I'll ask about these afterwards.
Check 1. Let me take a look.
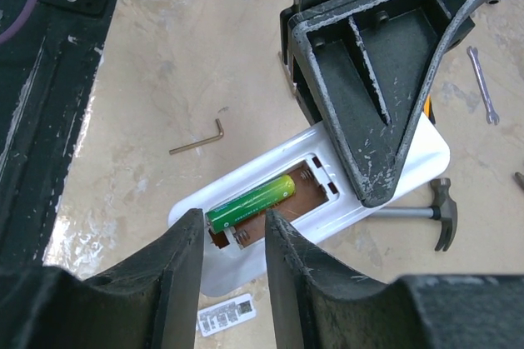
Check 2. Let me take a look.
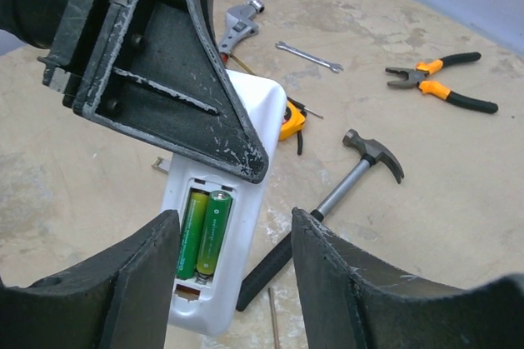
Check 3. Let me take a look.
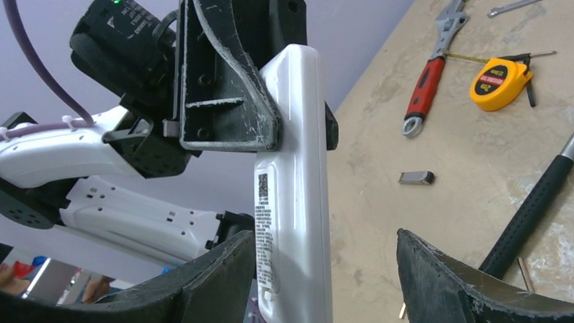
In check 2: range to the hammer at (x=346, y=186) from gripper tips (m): 0.273
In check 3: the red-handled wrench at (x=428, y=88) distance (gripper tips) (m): 0.394
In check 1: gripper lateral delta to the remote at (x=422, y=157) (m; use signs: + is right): +0.083
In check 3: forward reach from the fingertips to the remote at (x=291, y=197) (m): 0.010
